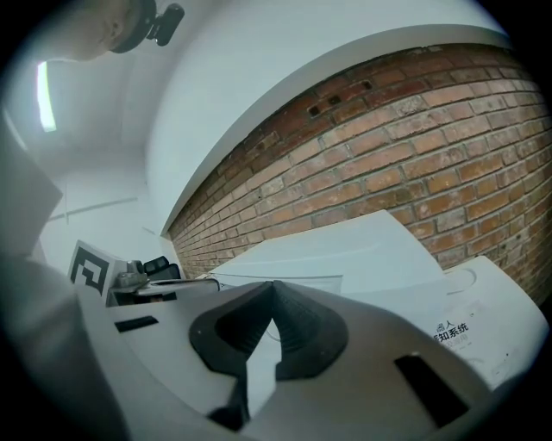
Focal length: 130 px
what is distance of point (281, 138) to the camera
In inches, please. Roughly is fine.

17 inches

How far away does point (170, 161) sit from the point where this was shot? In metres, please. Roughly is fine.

0.76 metres

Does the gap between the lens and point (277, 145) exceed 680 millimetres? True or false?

false

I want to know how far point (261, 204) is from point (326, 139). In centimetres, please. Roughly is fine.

35 centimetres

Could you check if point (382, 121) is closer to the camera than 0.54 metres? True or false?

true

